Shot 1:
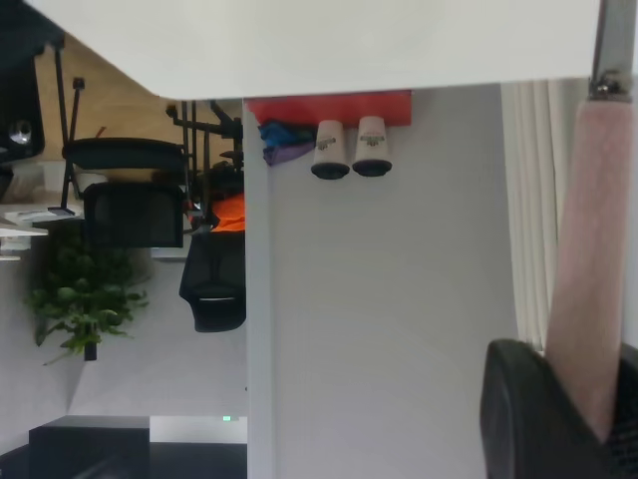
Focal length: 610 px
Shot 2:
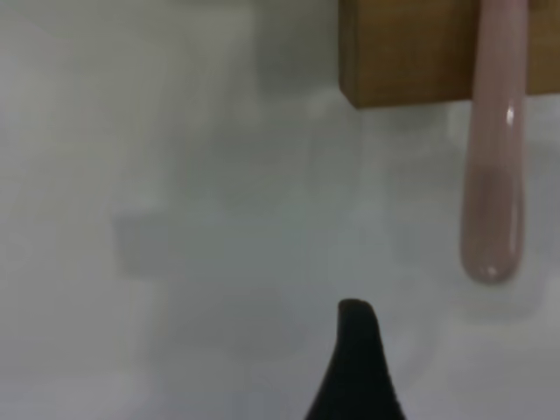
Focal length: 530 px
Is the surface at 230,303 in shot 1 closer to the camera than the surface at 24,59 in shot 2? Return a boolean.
False
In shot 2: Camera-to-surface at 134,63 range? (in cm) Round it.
Approximately 16cm.
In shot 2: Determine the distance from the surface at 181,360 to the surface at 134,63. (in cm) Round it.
Approximately 10cm.
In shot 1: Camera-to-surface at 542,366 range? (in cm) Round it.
Approximately 11cm.
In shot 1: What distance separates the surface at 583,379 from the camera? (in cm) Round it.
Approximately 12cm.
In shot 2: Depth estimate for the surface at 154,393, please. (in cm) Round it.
Approximately 20cm.
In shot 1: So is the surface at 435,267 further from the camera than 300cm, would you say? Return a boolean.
False
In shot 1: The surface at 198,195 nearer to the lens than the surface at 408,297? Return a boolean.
False
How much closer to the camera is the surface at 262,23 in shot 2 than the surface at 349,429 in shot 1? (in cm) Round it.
158cm.
